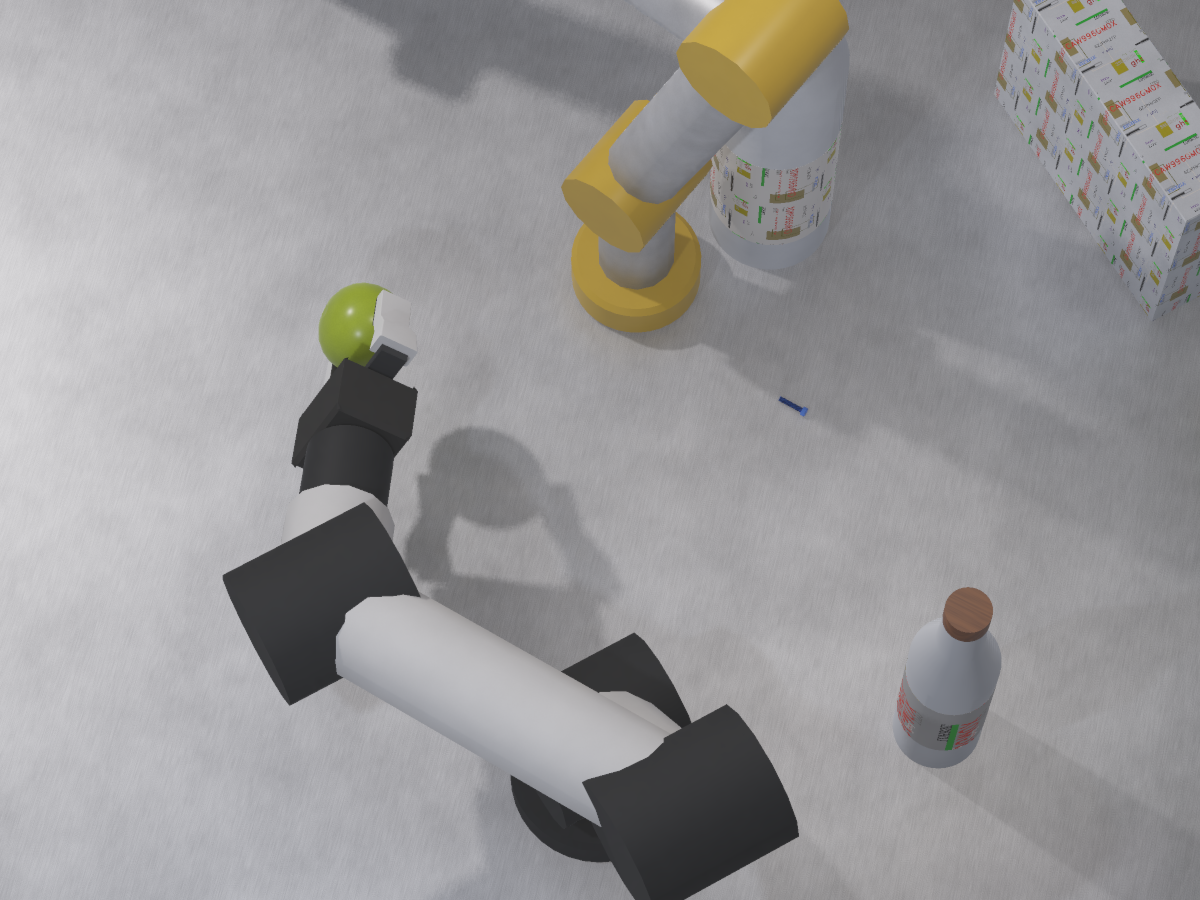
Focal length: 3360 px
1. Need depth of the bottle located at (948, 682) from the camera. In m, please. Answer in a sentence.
The bottle located at (948, 682) sits 2.14 m from the camera.
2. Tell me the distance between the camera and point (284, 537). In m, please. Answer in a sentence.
The scene depth at point (284, 537) is 2.12 m.
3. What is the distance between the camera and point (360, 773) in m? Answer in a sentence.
Looking through the camera, point (360, 773) is about 2.28 m away.
